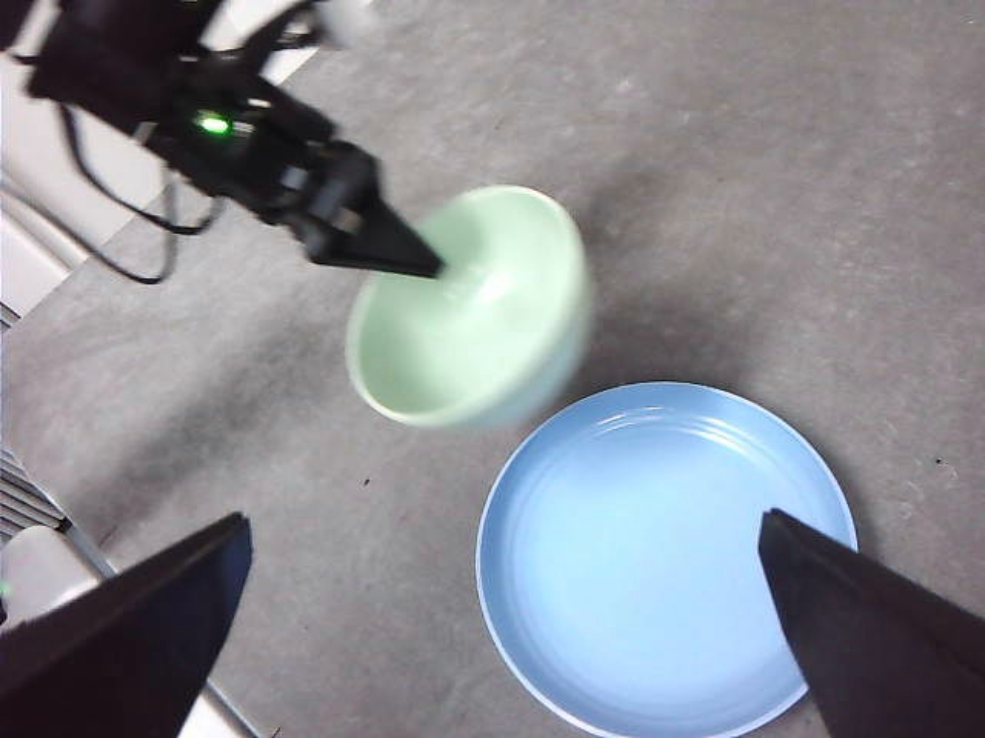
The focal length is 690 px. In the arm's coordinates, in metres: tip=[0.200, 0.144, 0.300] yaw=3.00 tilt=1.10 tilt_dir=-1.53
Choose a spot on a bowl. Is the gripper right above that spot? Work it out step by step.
Bowl: pixel (471, 308)
Where the gripper would land: below the picture
Error right in the picture ≈ -0.085 m
Error up in the picture ≈ 0.247 m
Picture right, in the arm's axes = (cos(yaw), sin(yaw)) = (cos(3.00), sin(3.00)) = (-0.990, 0.141)
Picture up, in the arm's axes = (-sin(yaw), cos(yaw)) = (-0.141, -0.990)
Move = error right × picture right + error up × picture up = -0.085 × (-0.990, 0.141) + 0.247 × (-0.141, -0.990) = (0.049, -0.257) m
Goal = tip + move = (0.200, 0.144) + (0.049, -0.257) = (0.249, -0.113) m
Distance to move = √(0.049² + (-0.257)²) = 0.262 m
Lined up (within 0.02 m)? 0.262 ≥ 0.02, so no
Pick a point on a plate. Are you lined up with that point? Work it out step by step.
Plate: pixel (662, 554)
Where the gripper would land: below the picture
Error right in the picture ≈ 0.000 m
Error up in the picture ≈ 0.112 m
Picture right, in the arm's axes = (cos(yaw), sin(yaw)) = (cos(3.00), sin(3.00)) = (-0.990, 0.141)
Picture up, in the arm's axes = (-sin(yaw), cos(yaw)) = (-0.141, -0.990)
Move = error right × picture right + error up × picture up = 0.000 × (-0.990, 0.141) + 0.112 × (-0.141, -0.990) = (-0.016, -0.111) m
Goal = tip + move = (0.200, 0.144) + (-0.016, -0.111) = (0.184, 0.033) m
Distance to move = √((-0.016)² + (-0.111)²) = 0.112 m
Lined up (within 0.02 m)? 0.112 ≥ 0.02, so no
